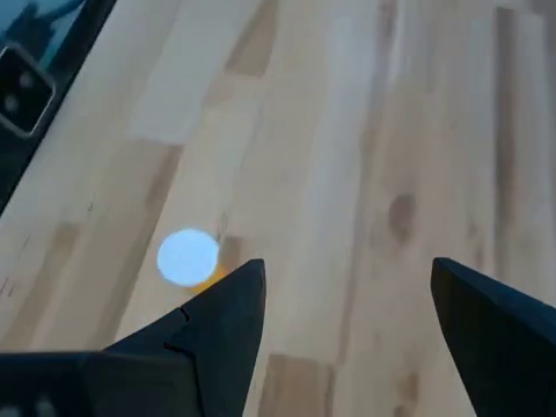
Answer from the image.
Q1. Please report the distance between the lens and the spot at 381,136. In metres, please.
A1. 0.265 m, roughly.

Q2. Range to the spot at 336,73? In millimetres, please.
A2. It's roughly 286 mm from the lens.

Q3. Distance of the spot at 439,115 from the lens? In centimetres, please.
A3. About 27.1 cm from the camera.

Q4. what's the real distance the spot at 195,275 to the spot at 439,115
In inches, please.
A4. I get 8.3 in.

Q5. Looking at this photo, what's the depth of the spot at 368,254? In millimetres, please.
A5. It's 232 mm away.

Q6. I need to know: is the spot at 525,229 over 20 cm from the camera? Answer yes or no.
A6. Yes

